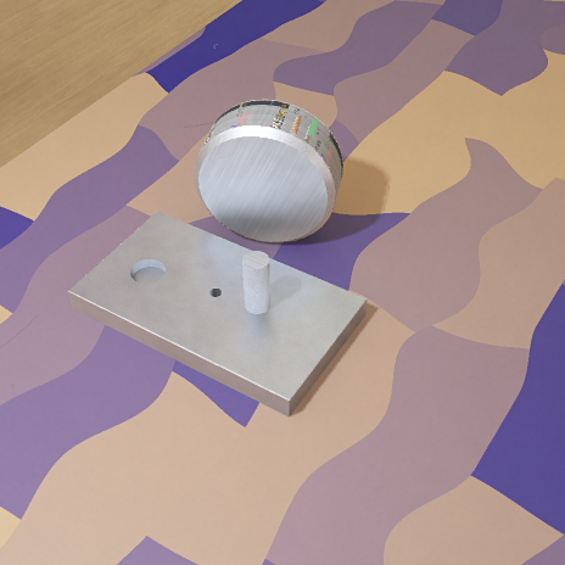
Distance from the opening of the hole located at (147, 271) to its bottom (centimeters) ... 0.6
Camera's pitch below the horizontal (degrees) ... 45
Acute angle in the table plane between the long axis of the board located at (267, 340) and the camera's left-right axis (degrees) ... 32
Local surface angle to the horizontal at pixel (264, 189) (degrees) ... 90
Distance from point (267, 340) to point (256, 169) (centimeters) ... 10.1
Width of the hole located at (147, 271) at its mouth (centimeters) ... 2.0
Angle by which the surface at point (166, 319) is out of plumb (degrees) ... 90
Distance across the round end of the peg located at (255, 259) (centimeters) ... 1.4
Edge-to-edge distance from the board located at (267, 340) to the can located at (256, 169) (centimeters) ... 1.0
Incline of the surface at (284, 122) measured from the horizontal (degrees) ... 14
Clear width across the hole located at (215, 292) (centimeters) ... 0.7
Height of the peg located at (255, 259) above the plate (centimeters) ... 3.4
